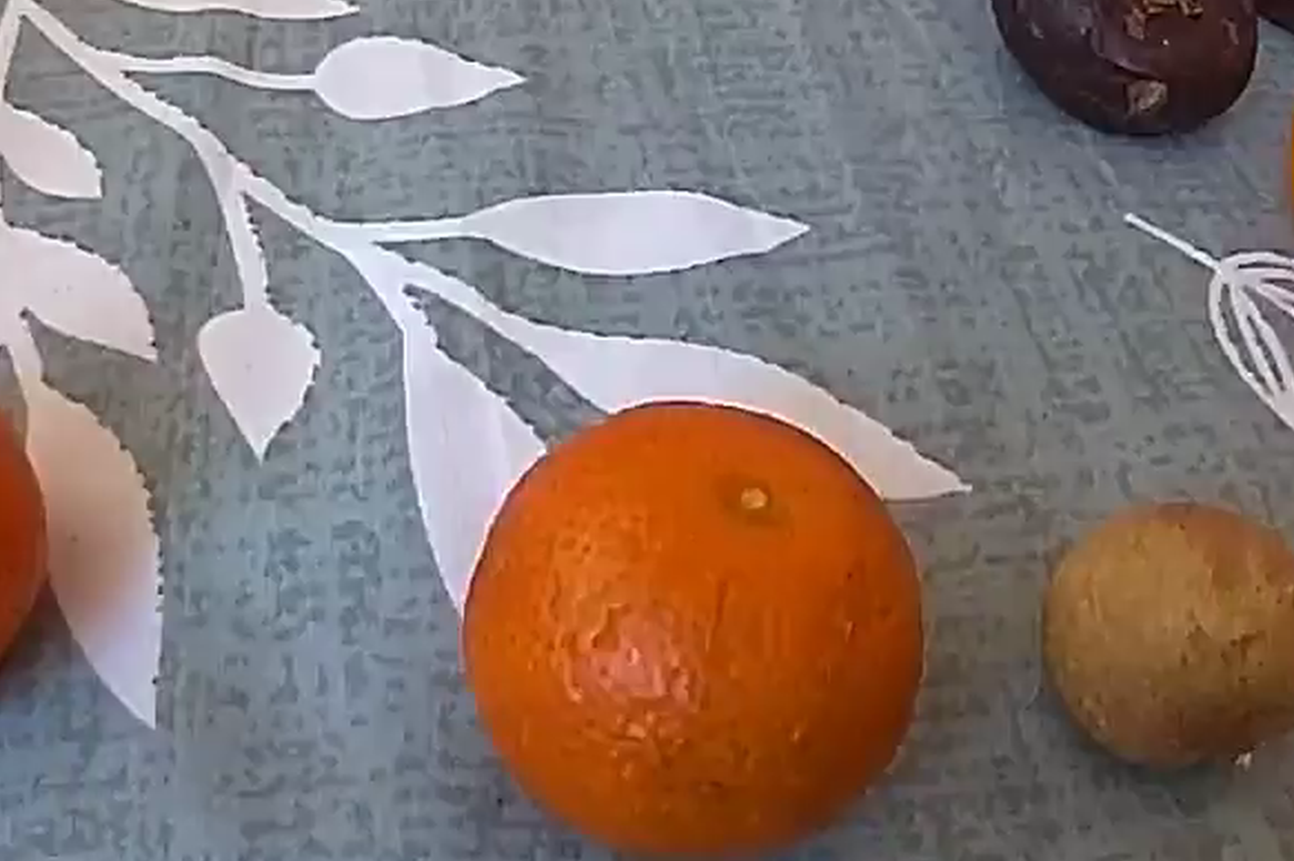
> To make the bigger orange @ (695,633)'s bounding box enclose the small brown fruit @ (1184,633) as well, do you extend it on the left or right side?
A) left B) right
B) right
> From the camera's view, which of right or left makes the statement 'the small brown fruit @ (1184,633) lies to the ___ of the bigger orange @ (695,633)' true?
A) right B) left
A) right
